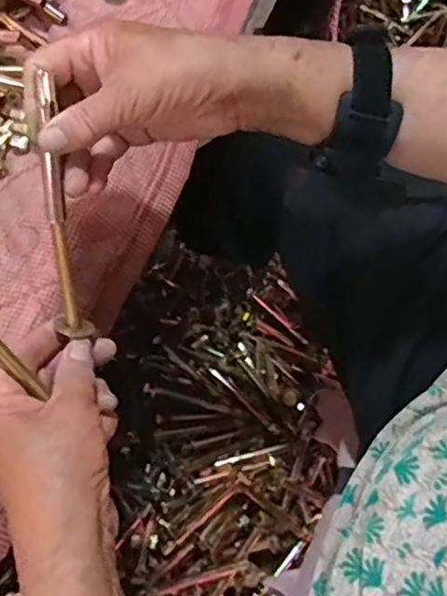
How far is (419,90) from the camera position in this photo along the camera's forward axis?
338 mm

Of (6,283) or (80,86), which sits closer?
(80,86)

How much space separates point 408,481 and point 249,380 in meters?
0.360

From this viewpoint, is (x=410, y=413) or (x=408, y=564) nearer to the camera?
(x=408, y=564)

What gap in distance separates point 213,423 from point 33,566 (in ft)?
1.359

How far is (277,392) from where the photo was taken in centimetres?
74.2

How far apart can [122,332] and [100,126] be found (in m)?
0.443

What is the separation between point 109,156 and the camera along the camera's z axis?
0.375m

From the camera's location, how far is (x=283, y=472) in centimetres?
68.8

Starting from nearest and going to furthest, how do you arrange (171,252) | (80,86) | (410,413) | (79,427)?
(79,427), (80,86), (410,413), (171,252)

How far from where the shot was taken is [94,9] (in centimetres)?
54.2

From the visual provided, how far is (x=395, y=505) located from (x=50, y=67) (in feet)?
1.055

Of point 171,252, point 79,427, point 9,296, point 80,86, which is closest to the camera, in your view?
point 79,427

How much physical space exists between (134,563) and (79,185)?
0.459 m

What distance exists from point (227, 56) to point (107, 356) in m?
0.189

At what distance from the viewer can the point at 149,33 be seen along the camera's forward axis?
33.3 centimetres

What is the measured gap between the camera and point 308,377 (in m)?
0.803

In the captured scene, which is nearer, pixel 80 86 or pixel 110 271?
pixel 80 86

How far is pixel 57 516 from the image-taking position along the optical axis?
0.960 ft

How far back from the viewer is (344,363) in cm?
56.1

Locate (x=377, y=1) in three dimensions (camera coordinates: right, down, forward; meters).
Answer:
(0.272, -0.524, 1.083)

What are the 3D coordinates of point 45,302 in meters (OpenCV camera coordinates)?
(-0.122, 0.003, 0.425)

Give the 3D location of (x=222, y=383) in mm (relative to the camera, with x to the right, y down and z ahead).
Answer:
(-2, 96, 712)
